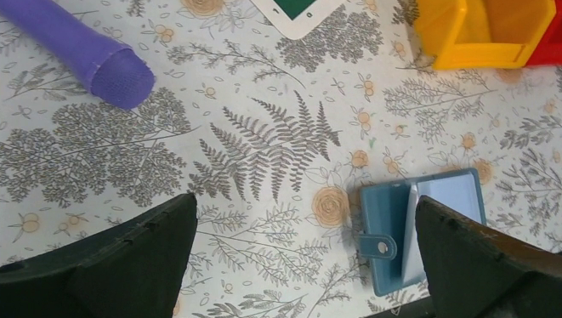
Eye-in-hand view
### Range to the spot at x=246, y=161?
That's 13.6 inches.

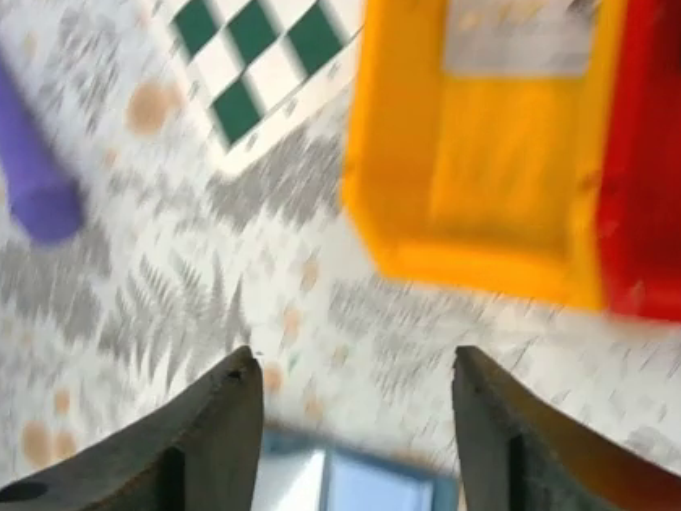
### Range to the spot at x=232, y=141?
That's 18.8 inches.

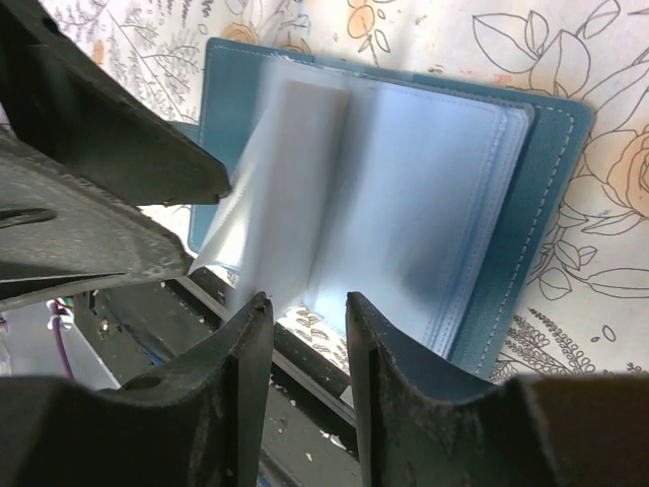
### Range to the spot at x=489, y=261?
That's 5.3 inches.

